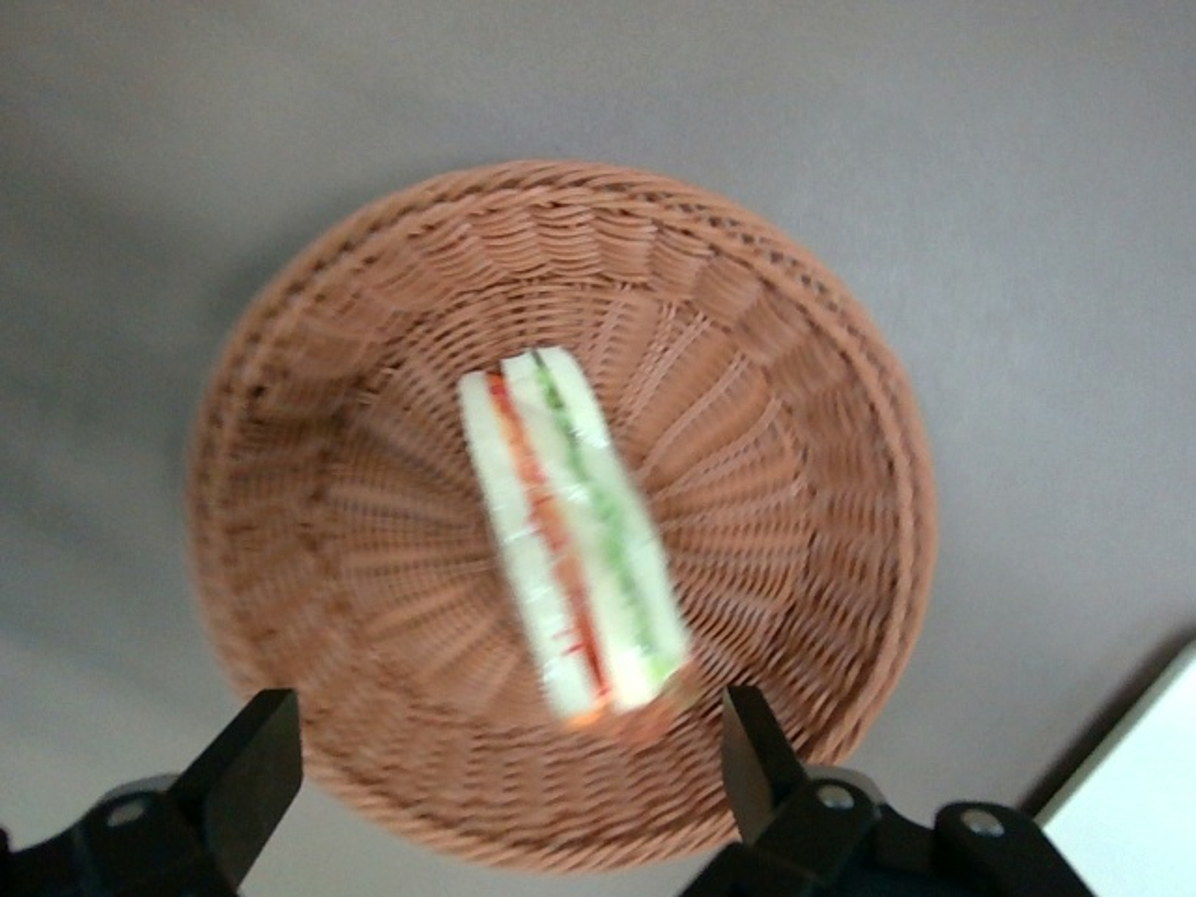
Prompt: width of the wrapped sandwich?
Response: The breadth of the wrapped sandwich is about 51 millimetres.

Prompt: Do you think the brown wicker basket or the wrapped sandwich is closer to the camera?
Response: In the depth comparison of the brown wicker basket and the wrapped sandwich, the closer one is the wrapped sandwich.

